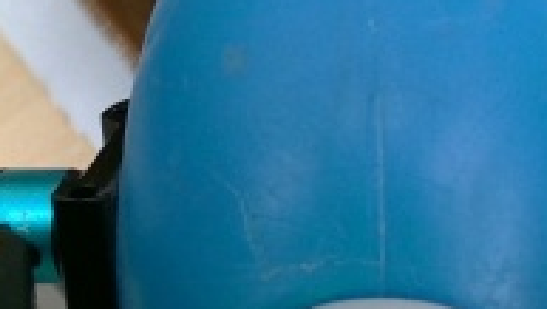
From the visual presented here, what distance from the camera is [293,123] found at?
0.067 meters

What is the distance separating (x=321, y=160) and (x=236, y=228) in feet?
0.038

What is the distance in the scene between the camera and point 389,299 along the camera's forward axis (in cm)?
6.3

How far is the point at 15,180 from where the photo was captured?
0.090m

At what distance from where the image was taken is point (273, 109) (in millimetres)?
68

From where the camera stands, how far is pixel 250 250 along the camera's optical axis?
0.065 meters

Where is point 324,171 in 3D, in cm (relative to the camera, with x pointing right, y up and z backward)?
(0.5, -0.2, -6.6)

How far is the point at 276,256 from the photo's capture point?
0.212ft

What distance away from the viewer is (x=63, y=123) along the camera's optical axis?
442 mm

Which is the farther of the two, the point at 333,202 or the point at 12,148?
the point at 12,148

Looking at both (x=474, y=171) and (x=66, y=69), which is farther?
(x=66, y=69)

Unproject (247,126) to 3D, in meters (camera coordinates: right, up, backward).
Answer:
(-0.003, 0.003, -0.068)

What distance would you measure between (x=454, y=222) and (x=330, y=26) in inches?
1.00

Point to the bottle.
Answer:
(367,94)

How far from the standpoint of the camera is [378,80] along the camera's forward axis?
6.7 cm

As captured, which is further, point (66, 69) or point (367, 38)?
point (66, 69)
